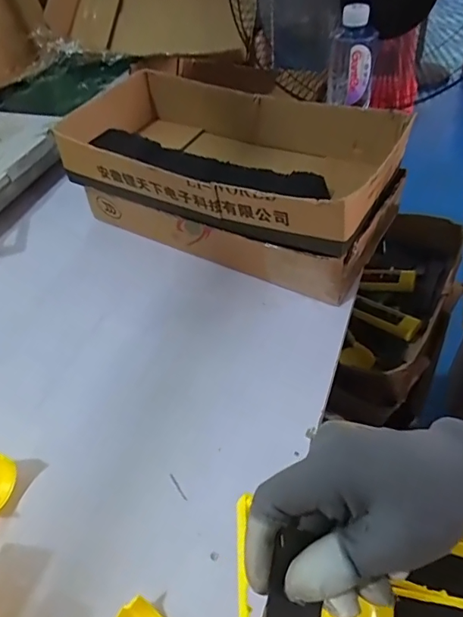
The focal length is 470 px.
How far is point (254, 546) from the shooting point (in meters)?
0.23

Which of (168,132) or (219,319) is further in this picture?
(168,132)

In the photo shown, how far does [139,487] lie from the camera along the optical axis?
1.380 feet

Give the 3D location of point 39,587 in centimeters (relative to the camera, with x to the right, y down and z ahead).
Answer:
(-15.2, 22.1, 37.0)

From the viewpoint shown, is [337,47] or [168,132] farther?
[168,132]

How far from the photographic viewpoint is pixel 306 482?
23.0 centimetres

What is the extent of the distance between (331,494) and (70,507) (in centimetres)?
28.1

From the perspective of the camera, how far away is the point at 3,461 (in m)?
0.42

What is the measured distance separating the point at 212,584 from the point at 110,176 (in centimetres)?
46.7

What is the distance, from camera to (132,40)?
4.069ft

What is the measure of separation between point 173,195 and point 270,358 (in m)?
0.22

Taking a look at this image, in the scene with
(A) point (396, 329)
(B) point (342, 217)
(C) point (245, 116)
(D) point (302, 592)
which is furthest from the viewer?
(A) point (396, 329)

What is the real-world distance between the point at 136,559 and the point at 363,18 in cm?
66.1

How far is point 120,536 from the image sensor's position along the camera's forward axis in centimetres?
39.6

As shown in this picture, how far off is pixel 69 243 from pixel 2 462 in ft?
1.19

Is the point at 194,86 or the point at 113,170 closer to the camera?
the point at 113,170

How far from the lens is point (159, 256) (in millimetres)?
661

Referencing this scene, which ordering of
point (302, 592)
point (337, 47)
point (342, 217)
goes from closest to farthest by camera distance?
point (302, 592) < point (342, 217) < point (337, 47)

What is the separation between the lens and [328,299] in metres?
0.55

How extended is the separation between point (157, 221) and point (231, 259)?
0.376 feet

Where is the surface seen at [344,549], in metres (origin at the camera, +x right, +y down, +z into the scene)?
(0.053, 0.114, 0.220)

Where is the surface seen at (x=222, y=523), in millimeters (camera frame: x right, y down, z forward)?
(-8, 182, 395)

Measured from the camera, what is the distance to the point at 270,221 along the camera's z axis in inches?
19.86
